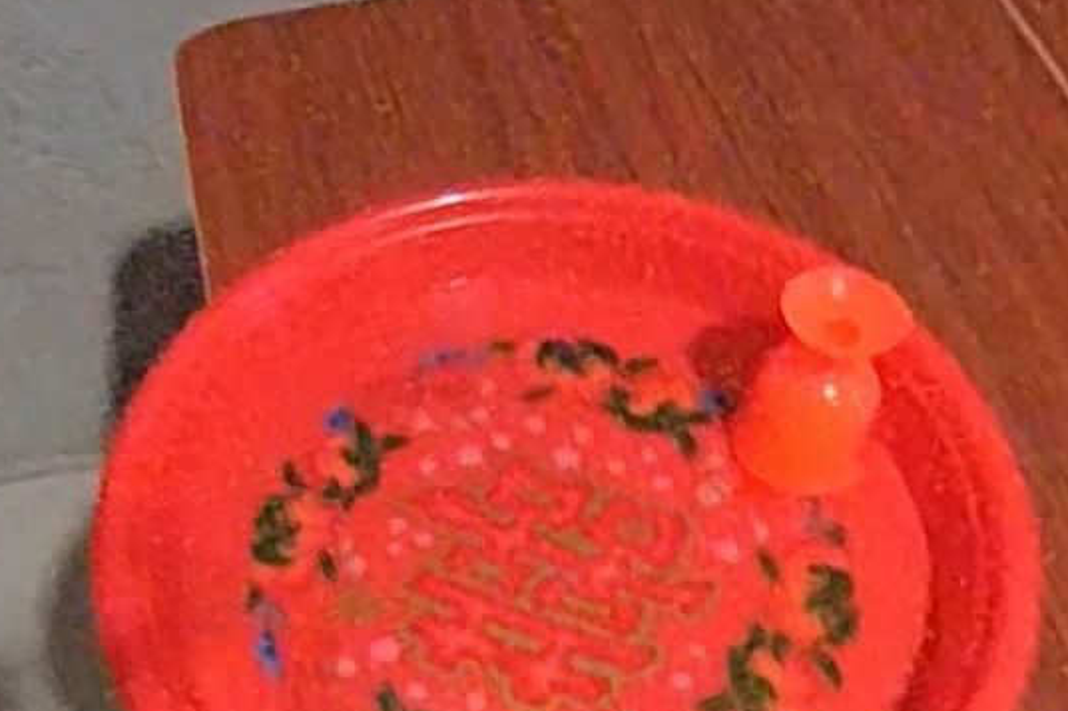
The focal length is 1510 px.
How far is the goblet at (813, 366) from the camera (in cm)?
43.8
